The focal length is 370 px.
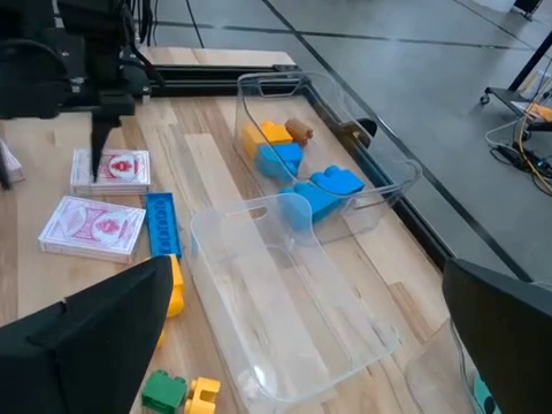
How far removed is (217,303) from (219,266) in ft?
0.326

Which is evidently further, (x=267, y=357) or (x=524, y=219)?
(x=524, y=219)

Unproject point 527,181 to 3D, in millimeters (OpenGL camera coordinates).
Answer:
(1713, 176, -2547)

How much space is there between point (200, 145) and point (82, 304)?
52.2cm

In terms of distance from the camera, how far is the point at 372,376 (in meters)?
0.388

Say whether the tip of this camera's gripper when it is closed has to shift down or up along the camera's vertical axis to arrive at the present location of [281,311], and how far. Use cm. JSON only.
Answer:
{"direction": "down", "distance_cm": 9.6}

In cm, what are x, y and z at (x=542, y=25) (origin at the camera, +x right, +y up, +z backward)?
(359.6, 244.7, -504.9)

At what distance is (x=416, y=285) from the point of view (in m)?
0.488

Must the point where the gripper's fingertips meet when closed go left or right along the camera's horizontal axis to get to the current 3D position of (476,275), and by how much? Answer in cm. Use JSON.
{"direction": "right", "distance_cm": 3.9}

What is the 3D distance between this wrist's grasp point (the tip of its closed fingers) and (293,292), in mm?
336

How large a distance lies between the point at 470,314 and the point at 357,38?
13.003 ft

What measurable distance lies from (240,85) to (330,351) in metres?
0.379

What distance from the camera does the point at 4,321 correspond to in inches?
13.21

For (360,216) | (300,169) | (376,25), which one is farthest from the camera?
(376,25)

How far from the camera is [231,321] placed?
318mm

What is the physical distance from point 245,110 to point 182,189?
0.461ft

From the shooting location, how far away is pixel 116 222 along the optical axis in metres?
0.418

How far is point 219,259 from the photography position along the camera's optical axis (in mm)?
441

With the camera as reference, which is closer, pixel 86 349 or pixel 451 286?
pixel 86 349

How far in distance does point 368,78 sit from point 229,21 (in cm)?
127.6

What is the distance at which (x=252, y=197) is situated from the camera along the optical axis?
1.720 feet

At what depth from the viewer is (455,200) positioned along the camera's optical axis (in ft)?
7.152

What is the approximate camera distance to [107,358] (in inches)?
2.92

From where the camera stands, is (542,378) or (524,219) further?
(524,219)

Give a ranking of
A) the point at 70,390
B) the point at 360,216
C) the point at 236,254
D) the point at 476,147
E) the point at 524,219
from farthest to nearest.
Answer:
the point at 476,147 > the point at 524,219 > the point at 360,216 > the point at 236,254 > the point at 70,390

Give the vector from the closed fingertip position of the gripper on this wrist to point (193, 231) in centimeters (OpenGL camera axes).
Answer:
(-8.7, -0.4, -24.3)

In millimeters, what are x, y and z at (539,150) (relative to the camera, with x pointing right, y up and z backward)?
(2031, 438, -2875)
